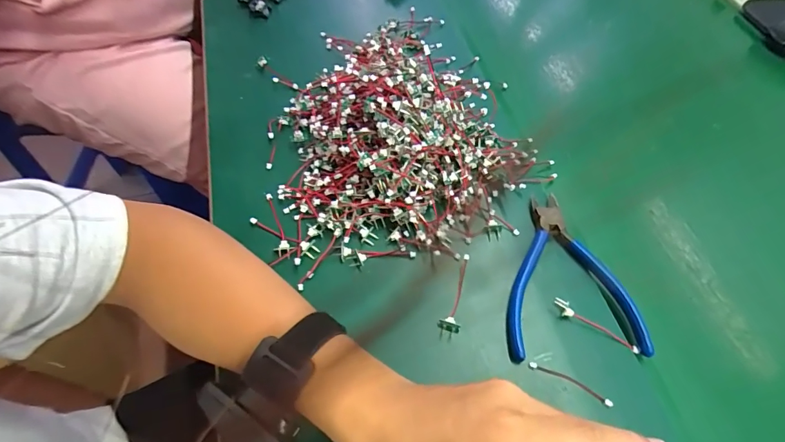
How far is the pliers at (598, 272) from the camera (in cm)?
33.8
